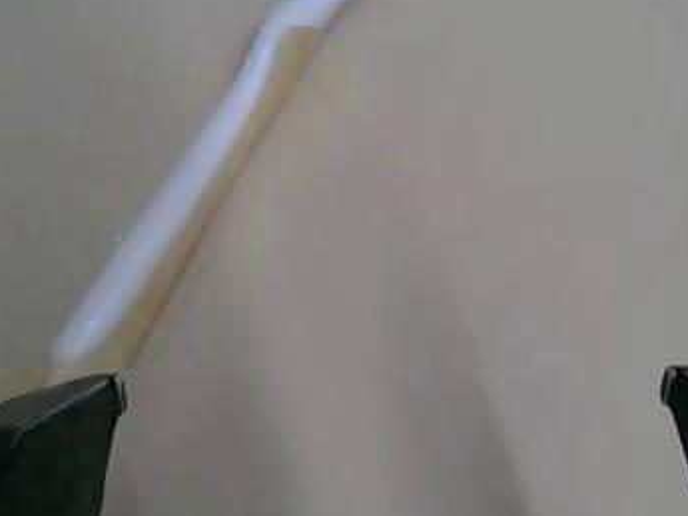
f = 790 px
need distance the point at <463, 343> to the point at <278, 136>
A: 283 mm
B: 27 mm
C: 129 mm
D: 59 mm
D
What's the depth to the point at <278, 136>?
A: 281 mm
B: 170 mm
B
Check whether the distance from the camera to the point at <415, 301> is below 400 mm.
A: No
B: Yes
B
